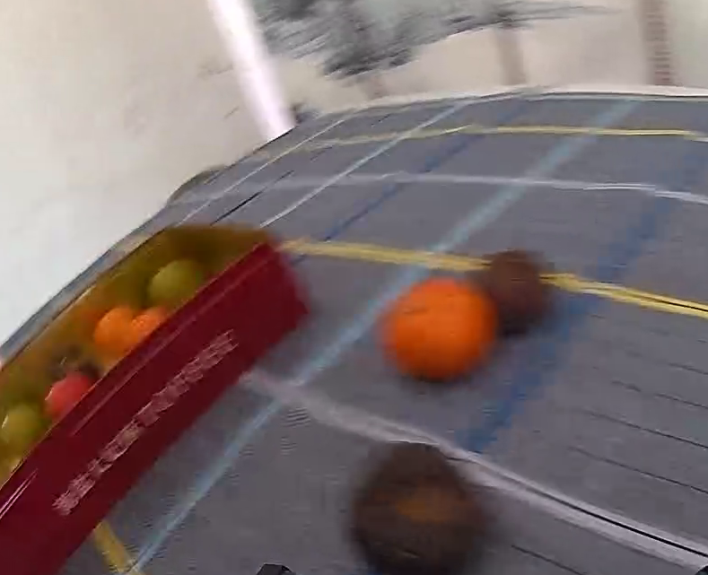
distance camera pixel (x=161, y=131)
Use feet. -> ~6.0 feet.
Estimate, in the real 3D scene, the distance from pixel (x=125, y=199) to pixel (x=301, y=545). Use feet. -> ~6.0 feet.
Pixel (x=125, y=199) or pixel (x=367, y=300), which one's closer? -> Pixel (x=367, y=300).
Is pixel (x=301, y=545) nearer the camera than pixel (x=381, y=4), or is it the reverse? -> Pixel (x=301, y=545).
